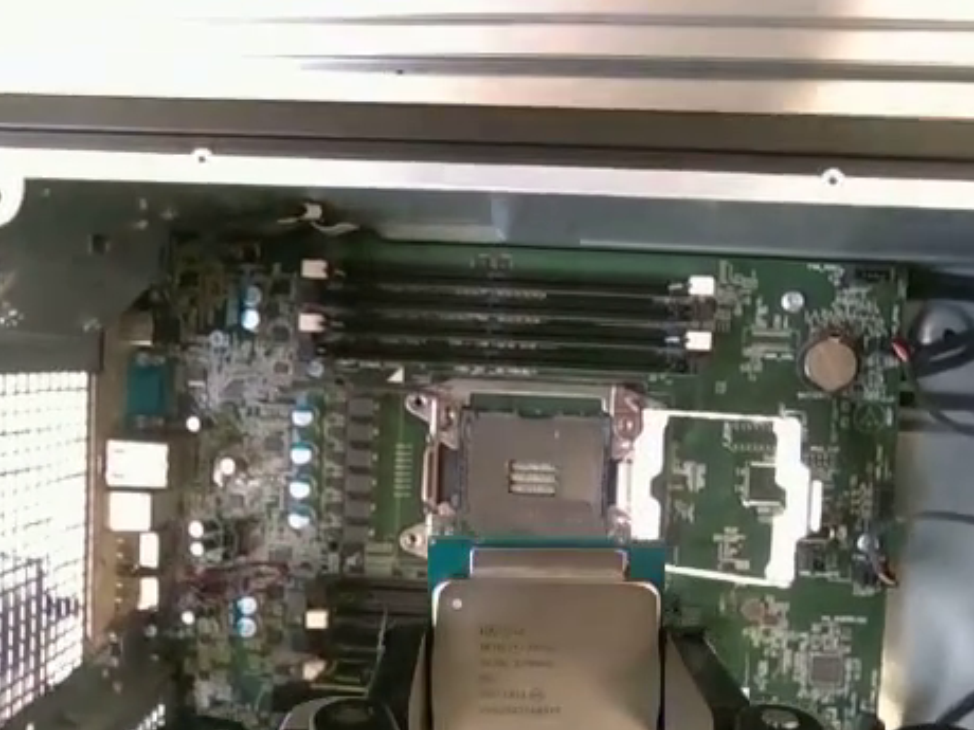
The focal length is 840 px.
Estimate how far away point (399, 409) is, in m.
0.34
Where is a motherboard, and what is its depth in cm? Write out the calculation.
Location: (382, 396)
Edge pixels: (183, 470), (893, 467)
Span in pixels = sqrt((893 - 183)^2 + (470 - 467)^2) = 710 px
Physical span ≈ 28.4 cm
Depth = focal length * physical span / span in pixels = 840 * 28.4 / 710 = 33.6 cm
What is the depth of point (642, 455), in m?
0.33
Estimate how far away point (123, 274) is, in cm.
27.5
